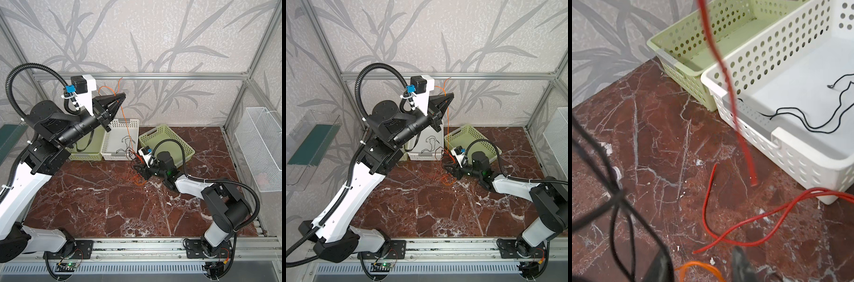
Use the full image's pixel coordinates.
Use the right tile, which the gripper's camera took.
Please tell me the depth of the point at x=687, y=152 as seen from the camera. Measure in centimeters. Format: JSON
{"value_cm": 33.8}

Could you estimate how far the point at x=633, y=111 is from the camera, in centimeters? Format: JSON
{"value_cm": 44.6}

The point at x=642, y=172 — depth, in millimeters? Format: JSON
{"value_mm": 337}

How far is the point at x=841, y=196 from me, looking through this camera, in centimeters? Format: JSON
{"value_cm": 23.2}

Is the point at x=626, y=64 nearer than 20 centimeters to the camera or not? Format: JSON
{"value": false}

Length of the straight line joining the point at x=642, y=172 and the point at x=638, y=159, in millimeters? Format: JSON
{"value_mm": 27}

